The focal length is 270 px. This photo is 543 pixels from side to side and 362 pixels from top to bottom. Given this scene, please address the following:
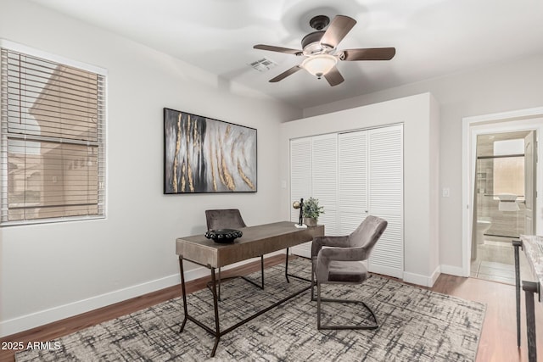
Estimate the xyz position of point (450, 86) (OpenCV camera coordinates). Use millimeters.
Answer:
(2431, -1287, 3623)

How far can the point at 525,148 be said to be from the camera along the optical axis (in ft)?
14.4

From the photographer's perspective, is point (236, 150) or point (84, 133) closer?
point (84, 133)

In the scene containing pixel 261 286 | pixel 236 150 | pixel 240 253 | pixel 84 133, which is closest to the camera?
pixel 240 253

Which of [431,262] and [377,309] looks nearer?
[377,309]

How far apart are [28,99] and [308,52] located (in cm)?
241

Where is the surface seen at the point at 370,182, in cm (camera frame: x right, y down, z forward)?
(137, 2, 370)

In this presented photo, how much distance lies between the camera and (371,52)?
223 cm

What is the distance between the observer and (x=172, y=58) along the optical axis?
3.20m

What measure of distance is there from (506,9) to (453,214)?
237 centimetres

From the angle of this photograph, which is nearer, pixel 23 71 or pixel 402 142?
pixel 23 71

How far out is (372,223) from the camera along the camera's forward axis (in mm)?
2619

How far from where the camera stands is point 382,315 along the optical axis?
8.09ft

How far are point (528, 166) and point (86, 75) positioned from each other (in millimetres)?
6051

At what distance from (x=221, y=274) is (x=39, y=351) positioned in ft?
6.55

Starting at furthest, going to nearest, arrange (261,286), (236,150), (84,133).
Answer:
1. (236,150)
2. (261,286)
3. (84,133)

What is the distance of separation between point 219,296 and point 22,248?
1.78m

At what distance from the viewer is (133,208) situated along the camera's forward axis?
2.87 metres

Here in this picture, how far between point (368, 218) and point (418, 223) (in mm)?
959

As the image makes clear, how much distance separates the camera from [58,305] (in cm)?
238

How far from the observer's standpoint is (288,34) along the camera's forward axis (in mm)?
2672

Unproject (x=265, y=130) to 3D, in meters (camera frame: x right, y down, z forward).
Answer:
(-0.11, -0.85, 4.45)

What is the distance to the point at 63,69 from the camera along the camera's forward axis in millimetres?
2445
